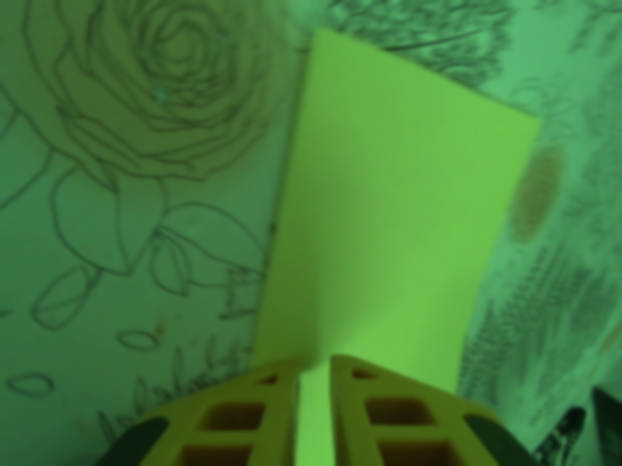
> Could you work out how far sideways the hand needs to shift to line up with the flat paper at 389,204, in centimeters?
right by 1.8
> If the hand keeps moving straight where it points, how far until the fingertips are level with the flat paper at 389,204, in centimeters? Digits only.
1.9
